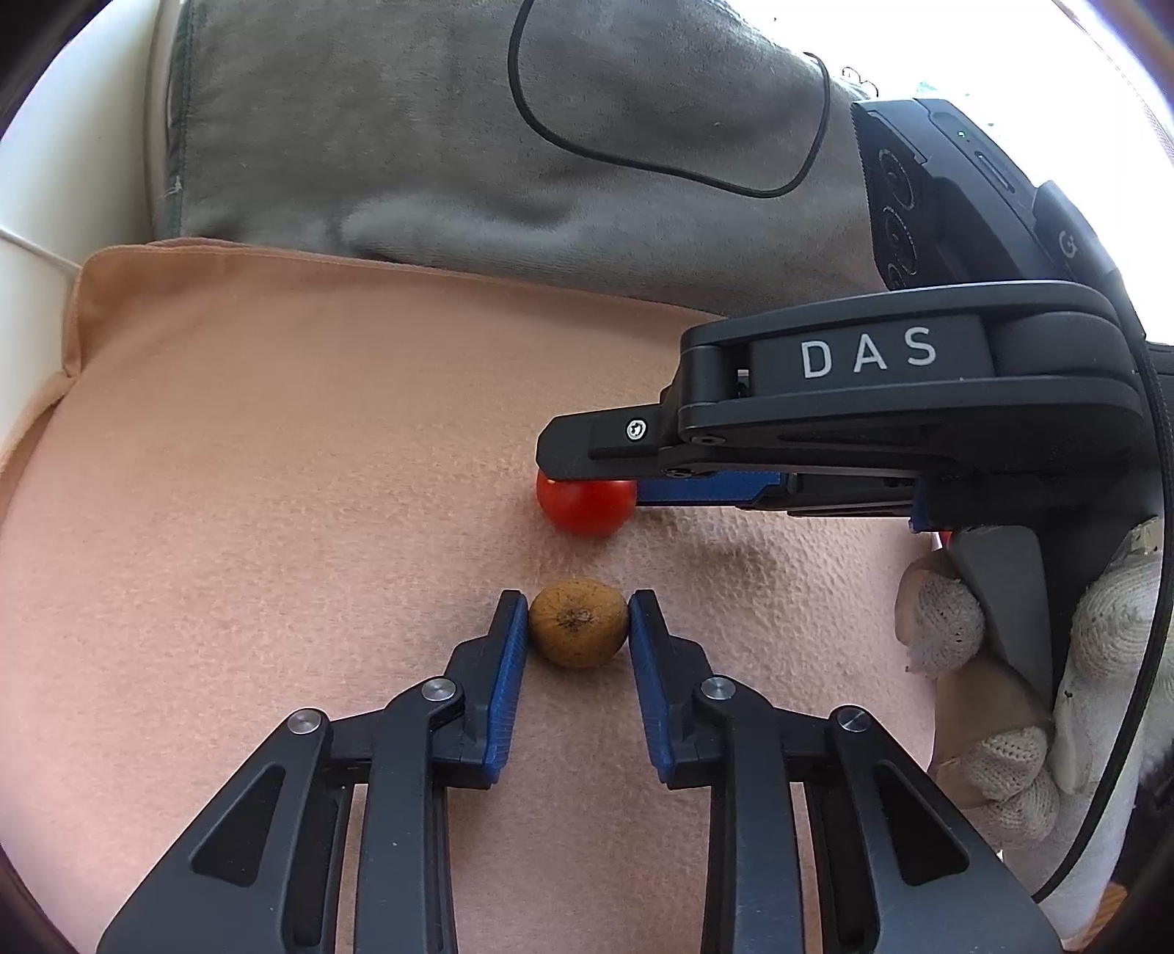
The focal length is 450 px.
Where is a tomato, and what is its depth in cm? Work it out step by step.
Location: (588, 507)
Edges: (537, 501), (632, 512)
Apparent size = sqrt((632 - 537)^2 + (512 - 501)^2) = 96 px
Actual size ≈ 3.0 cm
Distance = focal length * actual size / apparent size = 450 * 3.0 / 96 = 14.1 cm
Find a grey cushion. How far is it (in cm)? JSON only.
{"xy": [478, 133], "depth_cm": 15.4}
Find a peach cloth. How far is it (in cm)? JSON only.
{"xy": [294, 478], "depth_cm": 12.6}
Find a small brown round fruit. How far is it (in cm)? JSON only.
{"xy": [578, 622], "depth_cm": 11.1}
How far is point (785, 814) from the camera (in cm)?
4.7
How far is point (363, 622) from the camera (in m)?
0.109
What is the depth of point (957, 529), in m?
0.066
